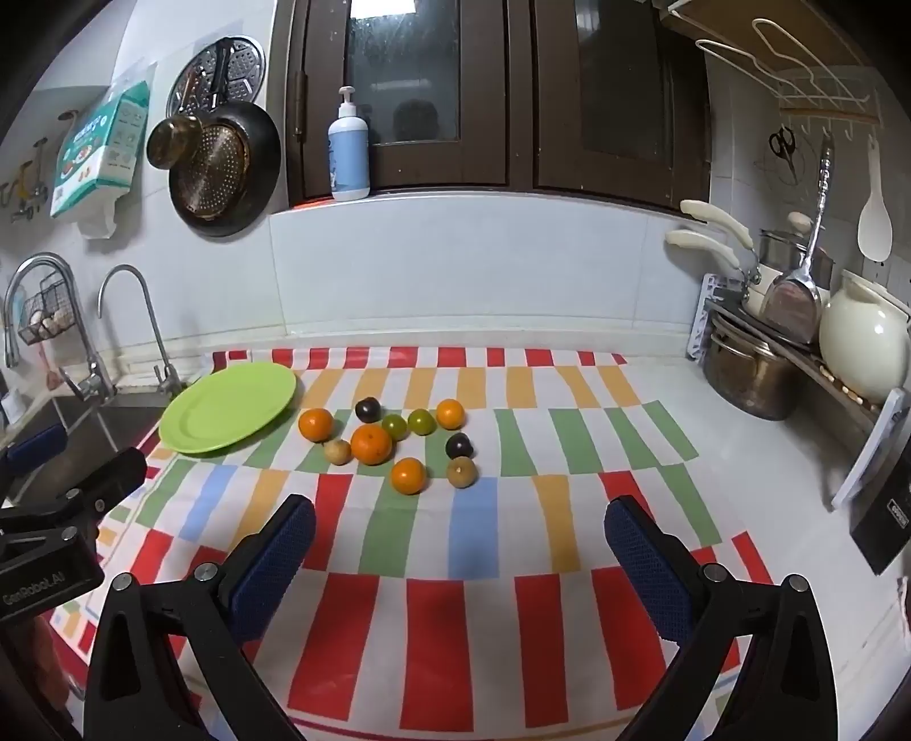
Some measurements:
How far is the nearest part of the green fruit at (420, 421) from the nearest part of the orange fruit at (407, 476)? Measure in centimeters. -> 6.7 cm
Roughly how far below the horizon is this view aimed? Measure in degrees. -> 28°
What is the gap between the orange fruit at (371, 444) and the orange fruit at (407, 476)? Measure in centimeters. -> 2.8 cm
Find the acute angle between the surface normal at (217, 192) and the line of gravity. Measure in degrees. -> 84°
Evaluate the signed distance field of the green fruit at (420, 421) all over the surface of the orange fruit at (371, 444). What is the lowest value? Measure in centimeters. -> 4.0 cm
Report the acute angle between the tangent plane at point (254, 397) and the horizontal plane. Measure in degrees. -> 4°
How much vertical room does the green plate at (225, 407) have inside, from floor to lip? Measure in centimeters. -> 1.4 cm
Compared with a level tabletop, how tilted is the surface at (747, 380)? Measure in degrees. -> 86°
